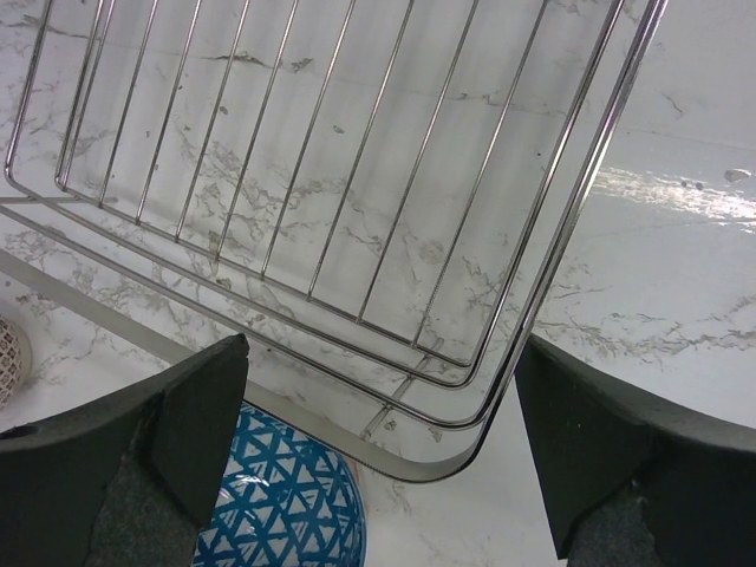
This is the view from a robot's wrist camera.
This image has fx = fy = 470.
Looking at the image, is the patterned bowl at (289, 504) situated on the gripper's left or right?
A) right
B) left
B)
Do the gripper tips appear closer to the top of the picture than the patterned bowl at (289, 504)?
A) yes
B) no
A)
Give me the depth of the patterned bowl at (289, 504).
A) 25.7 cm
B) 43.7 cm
A)
